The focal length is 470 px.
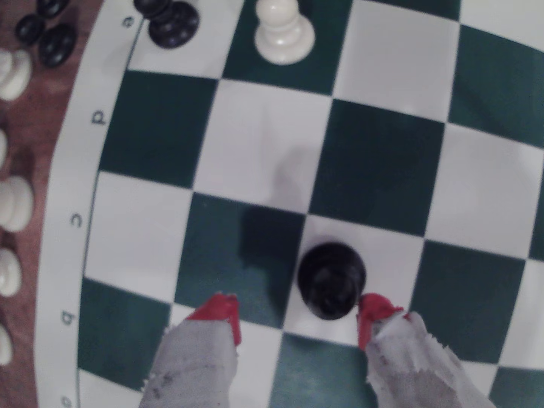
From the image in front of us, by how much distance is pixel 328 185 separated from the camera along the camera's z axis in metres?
0.14

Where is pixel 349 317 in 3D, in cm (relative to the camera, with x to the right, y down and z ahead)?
(2.4, 3.6, 14.2)

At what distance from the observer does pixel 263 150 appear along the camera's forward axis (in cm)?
14.8

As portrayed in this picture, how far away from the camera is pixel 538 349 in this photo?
0.13 m

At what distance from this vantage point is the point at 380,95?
5.63 inches

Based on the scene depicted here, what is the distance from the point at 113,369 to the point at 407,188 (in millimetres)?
122

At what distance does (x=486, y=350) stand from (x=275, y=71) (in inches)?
4.61

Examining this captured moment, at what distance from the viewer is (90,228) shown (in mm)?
156

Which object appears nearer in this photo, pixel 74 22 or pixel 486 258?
pixel 486 258

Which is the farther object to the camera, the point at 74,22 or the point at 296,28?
the point at 74,22

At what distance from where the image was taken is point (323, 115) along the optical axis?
14.5 centimetres

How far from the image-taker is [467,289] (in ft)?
0.45

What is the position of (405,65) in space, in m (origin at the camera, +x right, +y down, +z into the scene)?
(0.043, -0.046, 0.142)

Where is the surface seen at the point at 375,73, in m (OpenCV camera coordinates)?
(0.033, -0.043, 0.143)

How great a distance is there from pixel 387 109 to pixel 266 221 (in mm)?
52

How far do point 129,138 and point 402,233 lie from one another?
3.83 inches

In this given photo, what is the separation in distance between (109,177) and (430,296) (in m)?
0.12

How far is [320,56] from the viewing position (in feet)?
0.48

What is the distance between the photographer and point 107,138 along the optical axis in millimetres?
156
